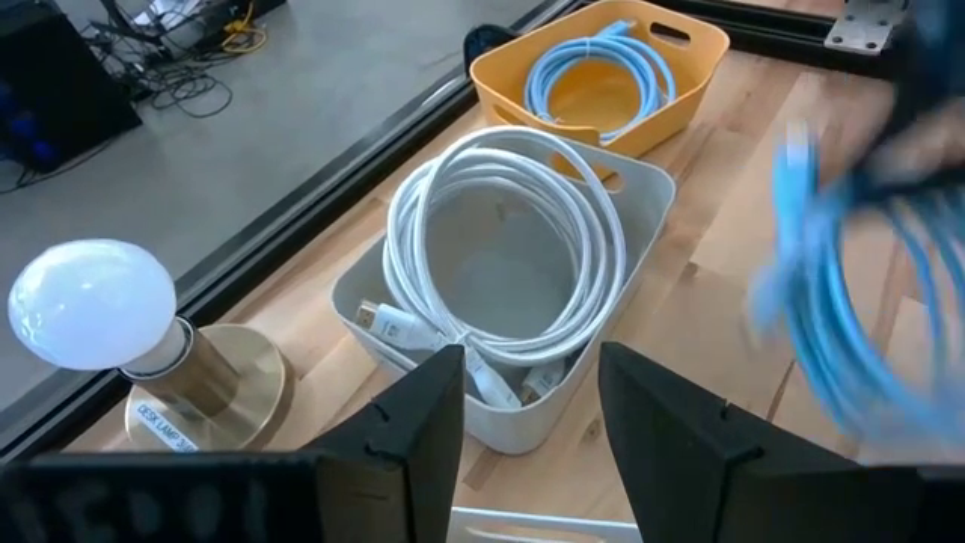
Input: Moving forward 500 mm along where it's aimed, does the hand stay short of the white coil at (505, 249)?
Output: No
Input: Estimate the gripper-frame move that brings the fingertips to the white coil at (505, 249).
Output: Right: 4 mm / down: 59 mm / forward: 278 mm
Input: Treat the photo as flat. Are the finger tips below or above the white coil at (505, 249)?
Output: Below
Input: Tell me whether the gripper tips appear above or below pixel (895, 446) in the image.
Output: Above
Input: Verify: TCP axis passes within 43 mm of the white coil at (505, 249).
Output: No
